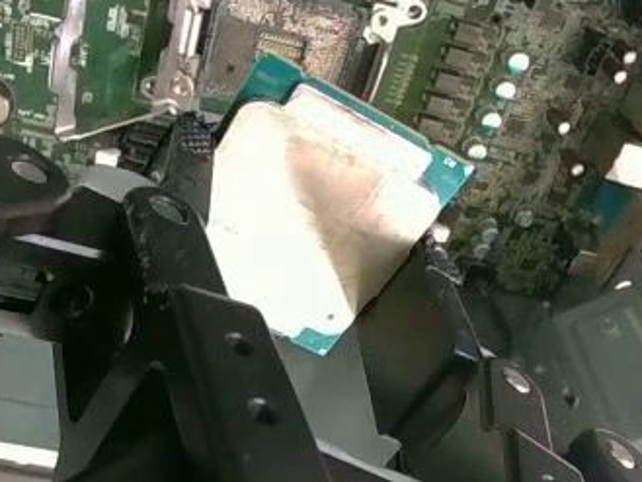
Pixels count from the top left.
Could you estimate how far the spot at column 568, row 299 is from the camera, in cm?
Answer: About 35.8 centimetres.
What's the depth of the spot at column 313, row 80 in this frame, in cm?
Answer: 14.0 centimetres or so.
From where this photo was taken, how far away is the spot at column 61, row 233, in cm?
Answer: It's about 10.2 centimetres away.
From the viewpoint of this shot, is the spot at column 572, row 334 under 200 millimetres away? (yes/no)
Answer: no
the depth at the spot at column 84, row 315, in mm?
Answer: 108 millimetres.
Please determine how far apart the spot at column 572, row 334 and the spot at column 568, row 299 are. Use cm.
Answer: roughly 3.6 centimetres
